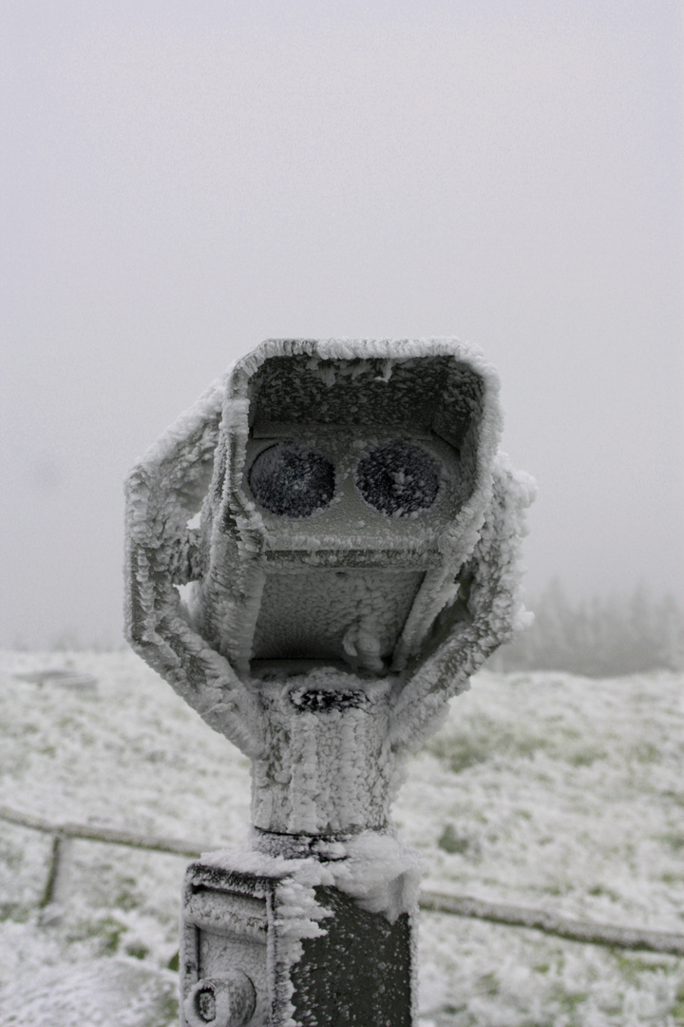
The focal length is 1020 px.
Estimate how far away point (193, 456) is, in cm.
112.5
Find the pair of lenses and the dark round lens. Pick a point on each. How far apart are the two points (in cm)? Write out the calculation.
Pair of lenses: pixel (314, 478), depth ≈ 100.3 cm
Dark round lens: pixel (292, 479), depth ≈ 99.9 cm
Difference across the image ≈ 2.3 cm
Depth difference = 100.3 - 99.9 = 0.4 cm
Total distance = sqrt(difference across the image^2 + depth difference^2) = sqrt(2.3^2 + 0.4^2) = 2.3 cm
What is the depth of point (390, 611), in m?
1.143
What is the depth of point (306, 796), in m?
1.148
